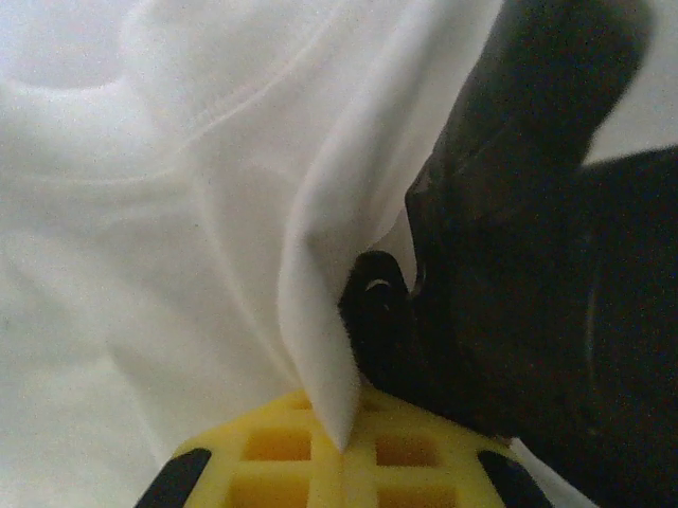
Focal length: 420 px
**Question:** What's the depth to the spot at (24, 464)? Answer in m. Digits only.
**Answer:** 0.12

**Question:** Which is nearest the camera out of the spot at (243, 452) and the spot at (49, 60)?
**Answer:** spot at (243, 452)

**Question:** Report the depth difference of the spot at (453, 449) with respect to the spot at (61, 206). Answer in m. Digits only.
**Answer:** -0.04

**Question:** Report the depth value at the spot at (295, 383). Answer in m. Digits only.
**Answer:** 0.10

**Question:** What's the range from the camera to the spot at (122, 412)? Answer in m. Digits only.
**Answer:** 0.11

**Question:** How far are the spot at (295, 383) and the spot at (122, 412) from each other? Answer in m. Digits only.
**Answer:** 0.05

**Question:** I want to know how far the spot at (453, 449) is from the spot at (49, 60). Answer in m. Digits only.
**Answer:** 0.12

